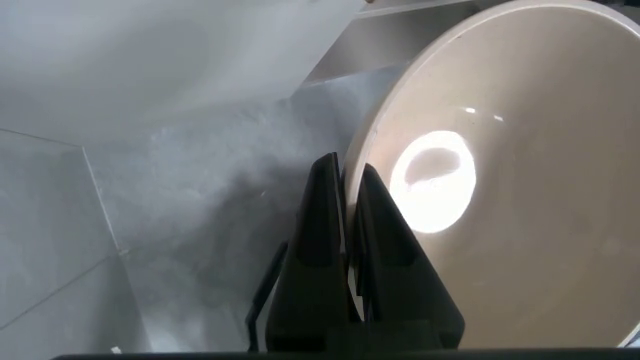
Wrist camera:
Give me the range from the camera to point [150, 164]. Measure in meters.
About 0.71 m
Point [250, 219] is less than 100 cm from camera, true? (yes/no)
Yes
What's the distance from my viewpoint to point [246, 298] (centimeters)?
About 79 cm
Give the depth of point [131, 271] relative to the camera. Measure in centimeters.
About 70 cm
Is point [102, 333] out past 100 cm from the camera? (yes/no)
No
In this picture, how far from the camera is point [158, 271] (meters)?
About 0.72 m
